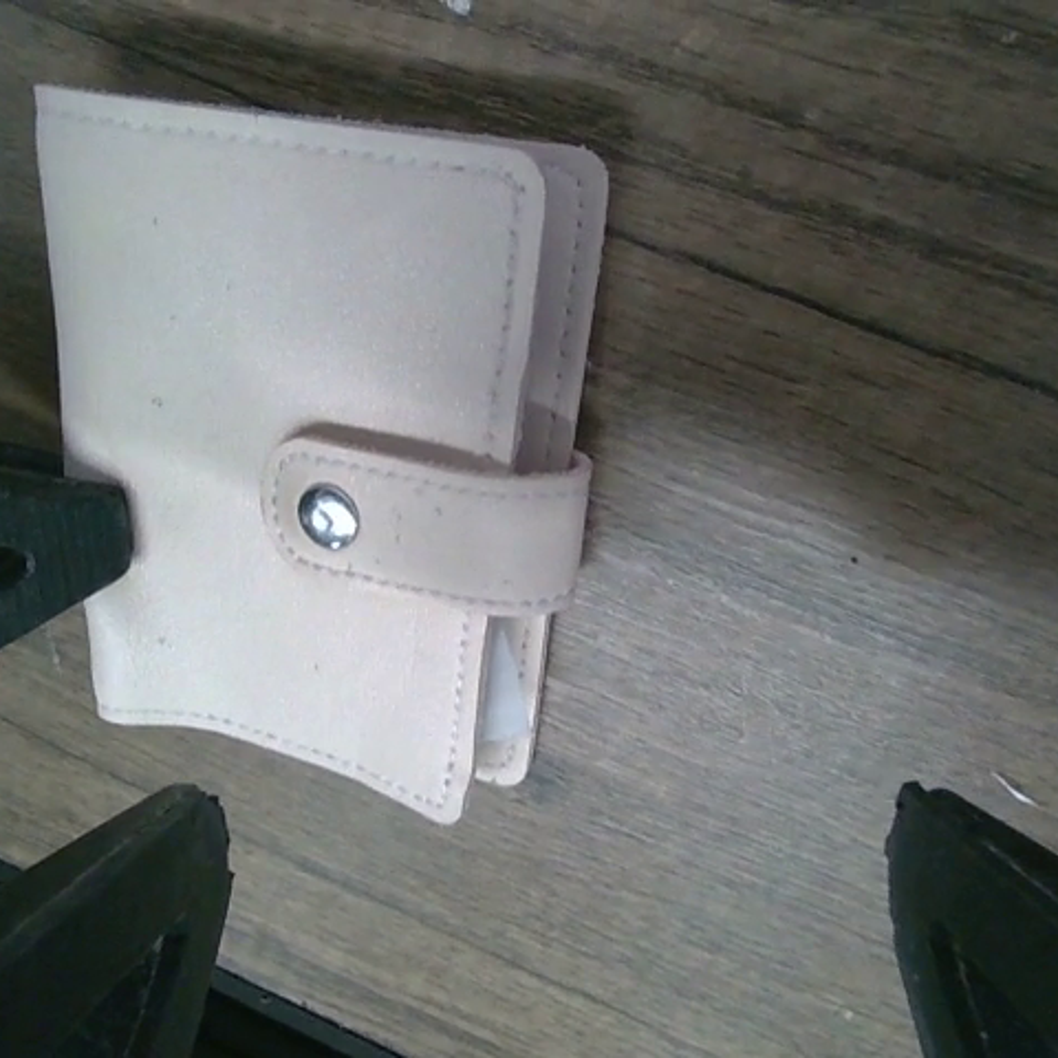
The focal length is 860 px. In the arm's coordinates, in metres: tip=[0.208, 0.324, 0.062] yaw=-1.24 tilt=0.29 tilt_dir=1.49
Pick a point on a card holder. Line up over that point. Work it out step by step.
Card holder: at (325, 320)
Where the gripper would land: (636, 648)
Error right in the picture: about -0.041 m
Error up in the picture: about 0.052 m
Picture right, in the arm's axes = (cos(yaw), sin(yaw)) = (cos(-1.24), sin(-1.24)) = (0.325, -0.946)
Picture up, in the arm's axes = (-sin(yaw), cos(yaw)) = (0.946, 0.325)
Move = error right * picture right + error up * picture up = -0.041 * (0.325, -0.946) + 0.052 * (0.946, 0.325) = (0.036, 0.056) m
Target = tip + move = (0.208, 0.324) + (0.036, 0.056) = (0.244, 0.380) m
Distance to move = sqrt(0.036^2 + 0.056^2) = 0.067 m
Lined up already (within 0.02 m)? 0.067 >= 0.02, so no
